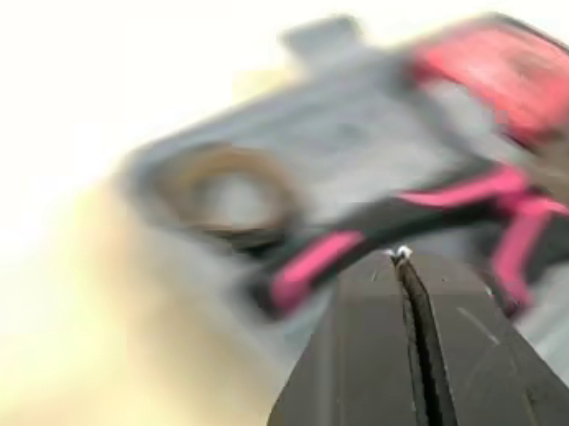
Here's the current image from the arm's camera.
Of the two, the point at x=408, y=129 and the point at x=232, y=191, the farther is the point at x=408, y=129.
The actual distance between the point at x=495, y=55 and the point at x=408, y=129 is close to 6.0 cm.
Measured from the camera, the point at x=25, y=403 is 15.0 cm away.
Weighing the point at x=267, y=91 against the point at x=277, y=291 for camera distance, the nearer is the point at x=277, y=291.
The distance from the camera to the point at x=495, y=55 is 24.5 cm.
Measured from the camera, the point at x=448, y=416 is 6.2 cm away.
